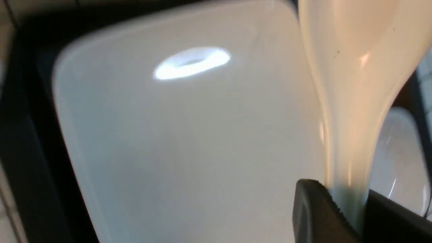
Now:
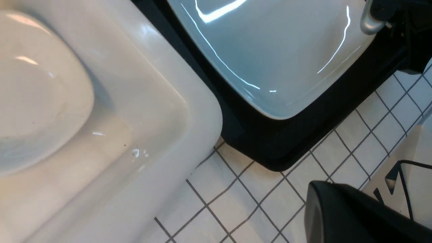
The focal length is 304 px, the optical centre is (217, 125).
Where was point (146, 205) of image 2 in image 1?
out of view
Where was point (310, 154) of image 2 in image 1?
out of view
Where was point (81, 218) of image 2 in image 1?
out of view
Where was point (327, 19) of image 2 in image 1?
[307, 166]
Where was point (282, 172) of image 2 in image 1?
out of view
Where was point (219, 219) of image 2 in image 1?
out of view
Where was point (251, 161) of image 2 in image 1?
out of view
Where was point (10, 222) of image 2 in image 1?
out of view
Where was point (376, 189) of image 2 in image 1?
out of view
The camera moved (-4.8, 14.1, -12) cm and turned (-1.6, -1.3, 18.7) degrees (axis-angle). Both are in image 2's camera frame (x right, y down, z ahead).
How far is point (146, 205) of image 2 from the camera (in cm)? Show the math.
Match in image 1: out of view, so can't triangulate
Depth ≈ 16.5 cm
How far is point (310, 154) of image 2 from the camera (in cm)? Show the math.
Match in image 1: out of view, so can't triangulate
Depth ≈ 37.3 cm
